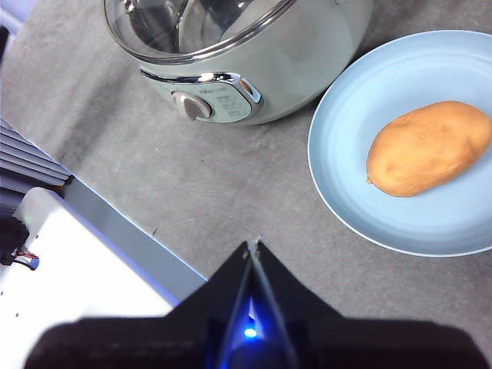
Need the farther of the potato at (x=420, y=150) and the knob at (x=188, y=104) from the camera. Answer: the knob
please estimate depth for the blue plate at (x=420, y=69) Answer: 327 millimeters
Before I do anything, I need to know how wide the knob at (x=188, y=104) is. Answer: 38 millimeters
